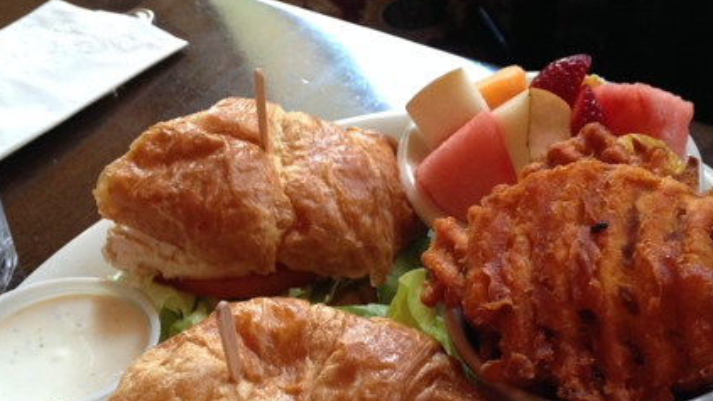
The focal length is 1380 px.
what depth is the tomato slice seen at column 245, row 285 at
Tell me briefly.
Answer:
Maybe 447 millimetres.
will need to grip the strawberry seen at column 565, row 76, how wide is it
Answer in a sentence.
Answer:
My estimate is 21 millimetres.
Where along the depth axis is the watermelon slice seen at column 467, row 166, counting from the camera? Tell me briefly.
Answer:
455 millimetres or so.
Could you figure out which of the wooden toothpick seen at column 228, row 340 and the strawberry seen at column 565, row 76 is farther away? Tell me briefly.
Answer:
the strawberry
